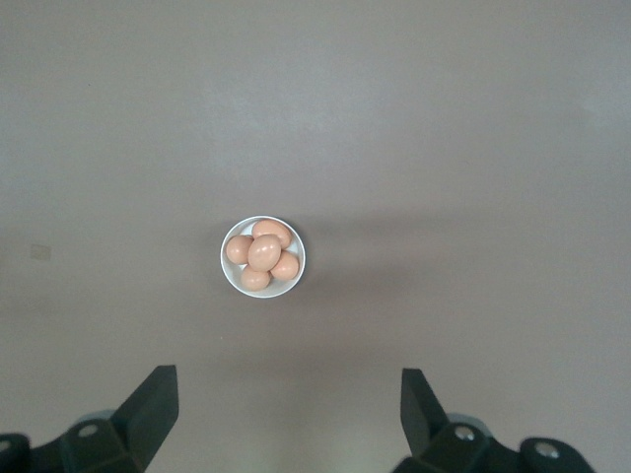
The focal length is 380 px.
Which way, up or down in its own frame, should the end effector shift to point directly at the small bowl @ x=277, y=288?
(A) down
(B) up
A
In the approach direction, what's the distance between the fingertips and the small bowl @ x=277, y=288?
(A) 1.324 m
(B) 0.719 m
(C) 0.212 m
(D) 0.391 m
D
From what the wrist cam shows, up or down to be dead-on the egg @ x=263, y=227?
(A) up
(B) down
A
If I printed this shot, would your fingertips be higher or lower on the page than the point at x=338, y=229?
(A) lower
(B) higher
A
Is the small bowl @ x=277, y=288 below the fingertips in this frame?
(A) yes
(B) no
B
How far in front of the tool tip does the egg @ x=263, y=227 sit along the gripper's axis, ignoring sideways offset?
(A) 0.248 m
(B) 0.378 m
B
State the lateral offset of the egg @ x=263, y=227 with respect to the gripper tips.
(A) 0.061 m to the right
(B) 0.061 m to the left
B
